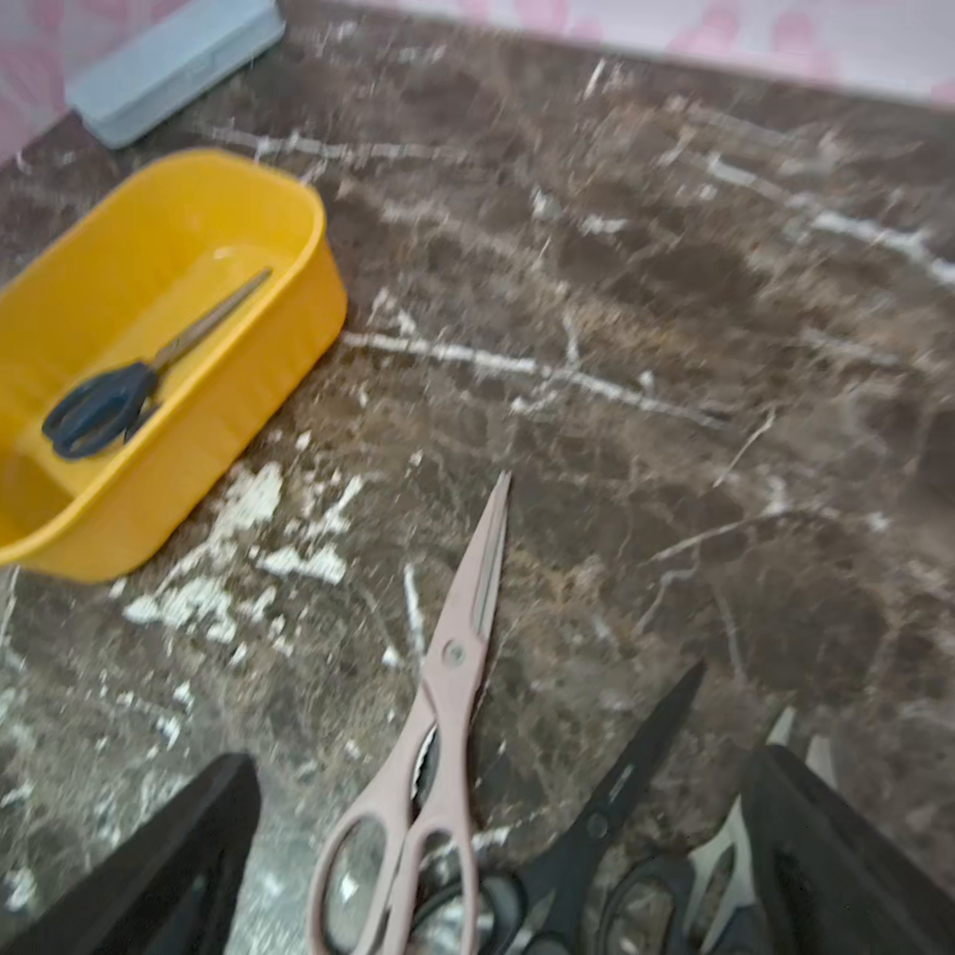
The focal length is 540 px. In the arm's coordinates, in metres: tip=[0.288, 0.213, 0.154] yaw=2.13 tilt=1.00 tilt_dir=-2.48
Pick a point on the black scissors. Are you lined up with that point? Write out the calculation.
Black scissors: at (554, 880)
Going straight down, the gripper lands at: (547, 800)
Error right in the picture ≈ 0.002 m
Error up in the picture ≈ -0.025 m
Picture right, in the arm's axes = (cos(yaw), sin(yaw)) = (cos(2.13), sin(2.13)) = (-0.531, 0.848)
Picture up, in the arm's axes = (-sin(yaw), cos(yaw)) = (-0.848, -0.531)
Move = error right · picture right + error up · picture up = 0.002 · (-0.531, 0.848) + (-0.025) · (-0.848, -0.531) = (0.020, 0.015) m
Target = tip + move = (0.288, 0.213) + (0.020, 0.015) = (0.308, 0.228) m
Length of the move = √(0.020² + 0.015²) = 0.025 m
Lined up (within 0.02 m)? 0.025 ≥ 0.02, so no
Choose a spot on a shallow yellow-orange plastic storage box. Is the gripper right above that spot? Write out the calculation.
Shallow yellow-orange plastic storage box: at (208, 216)
Going straight down, the gripper lands at: (547, 800)
Error right in the picture ≈ -0.219 m
Error up in the picture ≈ 0.329 m
Picture right, in the arm's axes = (cos(yaw), sin(yaw)) = (cos(2.13), sin(2.13)) = (-0.531, 0.848)
Picture up, in the arm's axes = (-sin(yaw), cos(yaw)) = (-0.848, -0.531)
Move = error right · picture right + error up · picture up = -0.219 · (-0.531, 0.848) + 0.329 · (-0.848, -0.531) = (-0.163, -0.360) m
Target = tip + move = (0.288, 0.213) + (-0.163, -0.360) = (0.125, -0.147) m
Length of the move = √((-0.163)² + (-0.360)²) = 0.395 m
Lined up (within 0.02 m)? 0.395 ≥ 0.02, so no
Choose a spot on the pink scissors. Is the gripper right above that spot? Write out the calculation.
Pink scissors: at (458, 648)
Going straight down, the gripper lands at: (547, 800)
Error right in the picture ≈ -0.037 m
Error up in the picture ≈ 0.055 m
Picture right, in the arm's axes = (cos(yaw), sin(yaw)) = (cos(2.13), sin(2.13)) = (-0.531, 0.848)
Picture up, in the arm's axes = (-sin(yaw), cos(yaw)) = (-0.848, -0.531)
Move = error right · picture right + error up · picture up = -0.037 · (-0.531, 0.848) + 0.055 · (-0.848, -0.531) = (-0.027, -0.061) m
Target = tip + move = (0.288, 0.213) + (-0.027, -0.061) = (0.261, 0.152) m
Length of the move = √((-0.027)² + (-0.061)²) = 0.067 m
Lined up (within 0.02 m)? 0.067 ≥ 0.02, so no
